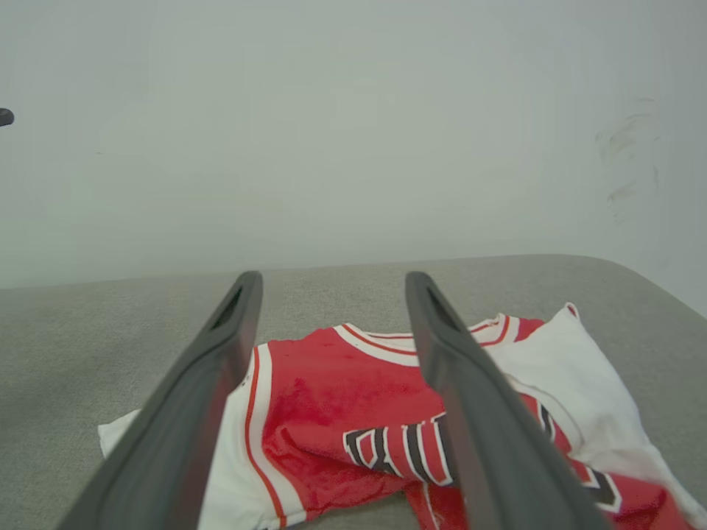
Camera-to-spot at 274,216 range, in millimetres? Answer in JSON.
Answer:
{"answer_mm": 611}
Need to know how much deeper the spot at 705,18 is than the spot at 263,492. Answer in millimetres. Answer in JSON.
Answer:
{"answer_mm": 321}
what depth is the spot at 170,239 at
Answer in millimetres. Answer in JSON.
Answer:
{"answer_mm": 623}
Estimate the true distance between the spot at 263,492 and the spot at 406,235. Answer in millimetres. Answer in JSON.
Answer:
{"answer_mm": 498}
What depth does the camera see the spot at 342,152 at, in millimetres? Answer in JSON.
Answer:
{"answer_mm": 572}
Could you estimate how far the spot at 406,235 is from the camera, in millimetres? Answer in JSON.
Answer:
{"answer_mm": 635}
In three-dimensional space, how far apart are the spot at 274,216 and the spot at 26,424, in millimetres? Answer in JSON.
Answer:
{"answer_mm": 428}
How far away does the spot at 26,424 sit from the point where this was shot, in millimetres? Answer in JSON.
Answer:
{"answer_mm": 256}
